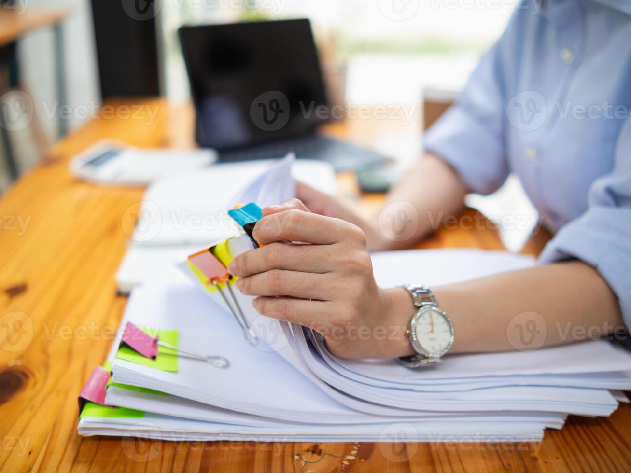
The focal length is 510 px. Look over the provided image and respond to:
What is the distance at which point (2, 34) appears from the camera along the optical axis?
7.32 feet

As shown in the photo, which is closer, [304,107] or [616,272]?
[616,272]

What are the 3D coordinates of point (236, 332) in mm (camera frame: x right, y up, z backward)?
(-81, -99, -525)

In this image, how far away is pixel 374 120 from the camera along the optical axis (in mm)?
1384

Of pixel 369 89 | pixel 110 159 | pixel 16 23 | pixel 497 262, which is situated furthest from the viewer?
pixel 369 89

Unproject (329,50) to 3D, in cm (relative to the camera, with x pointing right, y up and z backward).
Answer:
(4, 50, -138)

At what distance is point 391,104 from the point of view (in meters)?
1.52

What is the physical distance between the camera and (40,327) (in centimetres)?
59

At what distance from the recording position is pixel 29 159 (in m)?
3.18

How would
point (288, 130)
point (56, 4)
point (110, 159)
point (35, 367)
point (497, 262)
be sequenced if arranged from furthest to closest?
1. point (56, 4)
2. point (288, 130)
3. point (110, 159)
4. point (497, 262)
5. point (35, 367)

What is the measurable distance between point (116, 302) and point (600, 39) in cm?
74

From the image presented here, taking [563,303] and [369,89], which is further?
[369,89]

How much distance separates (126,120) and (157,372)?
3.46ft

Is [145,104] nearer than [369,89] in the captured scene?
Yes

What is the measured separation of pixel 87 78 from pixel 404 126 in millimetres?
2907

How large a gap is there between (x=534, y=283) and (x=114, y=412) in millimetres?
431

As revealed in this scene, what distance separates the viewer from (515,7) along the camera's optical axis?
842 millimetres

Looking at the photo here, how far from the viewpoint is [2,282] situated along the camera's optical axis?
670mm

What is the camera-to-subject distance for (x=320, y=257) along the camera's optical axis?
0.45 m

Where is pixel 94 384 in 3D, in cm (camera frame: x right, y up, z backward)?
(-20, -13, -45)

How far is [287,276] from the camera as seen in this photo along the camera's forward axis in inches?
17.6

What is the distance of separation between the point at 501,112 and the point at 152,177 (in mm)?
646

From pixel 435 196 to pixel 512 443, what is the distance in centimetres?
46
